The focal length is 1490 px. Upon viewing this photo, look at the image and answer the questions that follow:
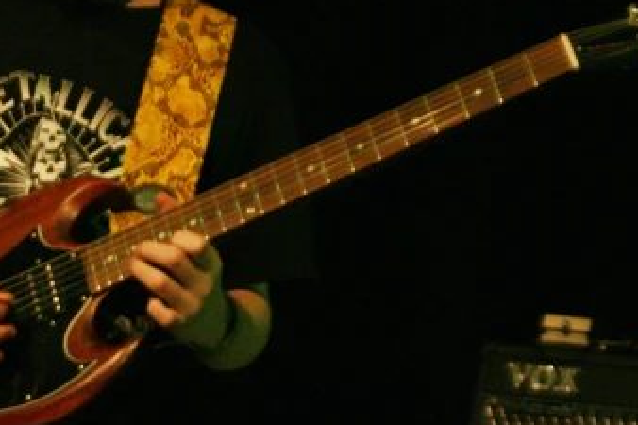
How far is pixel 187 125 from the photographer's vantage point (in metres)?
2.28

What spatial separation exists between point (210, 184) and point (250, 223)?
0.74 ft

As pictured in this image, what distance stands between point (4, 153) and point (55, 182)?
9 cm

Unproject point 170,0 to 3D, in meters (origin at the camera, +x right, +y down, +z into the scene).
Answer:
(-0.24, -0.34, 2.39)

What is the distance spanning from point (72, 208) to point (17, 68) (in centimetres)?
27

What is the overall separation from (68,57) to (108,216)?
0.26m

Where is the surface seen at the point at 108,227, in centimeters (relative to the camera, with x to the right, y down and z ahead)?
(-31, 2, 220)

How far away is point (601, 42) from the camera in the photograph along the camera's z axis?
2.14m

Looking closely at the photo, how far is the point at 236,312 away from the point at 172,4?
53 centimetres

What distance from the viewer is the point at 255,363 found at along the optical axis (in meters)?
3.16

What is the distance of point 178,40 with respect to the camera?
7.64ft

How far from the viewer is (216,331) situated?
6.84ft

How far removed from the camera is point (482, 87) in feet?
6.95

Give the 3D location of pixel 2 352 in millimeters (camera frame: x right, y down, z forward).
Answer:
(-437, 193, 2050)

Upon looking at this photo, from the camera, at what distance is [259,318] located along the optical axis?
7.37 feet

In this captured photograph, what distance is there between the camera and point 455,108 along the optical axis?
211 cm

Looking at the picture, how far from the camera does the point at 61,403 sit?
1.97 m

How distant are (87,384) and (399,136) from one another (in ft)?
1.84
